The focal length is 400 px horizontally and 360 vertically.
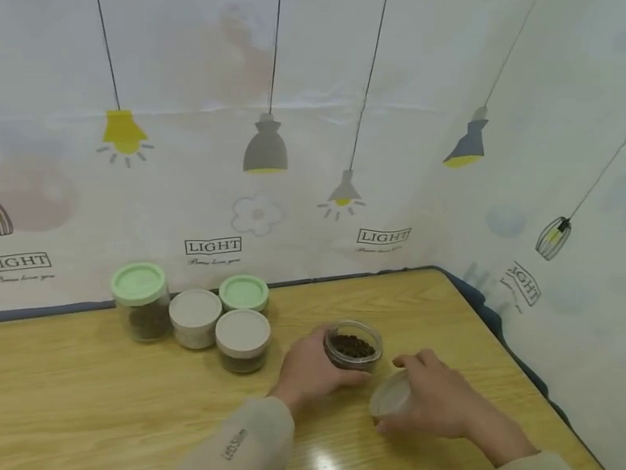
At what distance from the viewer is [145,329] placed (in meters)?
0.585

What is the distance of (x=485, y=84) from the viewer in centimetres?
56.0

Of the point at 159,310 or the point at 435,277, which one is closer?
the point at 159,310

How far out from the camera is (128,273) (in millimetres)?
547

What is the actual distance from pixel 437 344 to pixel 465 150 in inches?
12.96

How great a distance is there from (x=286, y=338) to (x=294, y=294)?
4.61 inches

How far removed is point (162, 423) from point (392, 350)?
35.9 cm

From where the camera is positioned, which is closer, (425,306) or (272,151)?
(272,151)

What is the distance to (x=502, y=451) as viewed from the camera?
385 millimetres

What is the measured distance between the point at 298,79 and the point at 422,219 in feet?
1.096

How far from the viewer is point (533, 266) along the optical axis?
0.634m

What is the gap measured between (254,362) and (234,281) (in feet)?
0.463

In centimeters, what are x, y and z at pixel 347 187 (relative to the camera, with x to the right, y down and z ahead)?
(5.2, -8.1, 63.8)

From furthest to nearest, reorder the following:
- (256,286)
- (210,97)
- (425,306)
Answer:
1. (425,306)
2. (256,286)
3. (210,97)

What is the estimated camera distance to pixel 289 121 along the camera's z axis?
545 mm

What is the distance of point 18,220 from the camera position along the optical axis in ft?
1.640

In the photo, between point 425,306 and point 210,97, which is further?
point 425,306

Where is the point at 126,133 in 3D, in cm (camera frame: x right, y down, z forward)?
(-23.2, -14.1, 47.7)

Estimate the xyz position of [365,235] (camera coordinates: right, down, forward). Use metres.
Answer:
(0.087, 0.000, 0.703)

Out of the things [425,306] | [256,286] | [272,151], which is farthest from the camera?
[425,306]

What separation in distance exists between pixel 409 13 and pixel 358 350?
0.478 meters

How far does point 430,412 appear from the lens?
17.19 inches

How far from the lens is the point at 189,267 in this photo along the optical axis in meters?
0.638
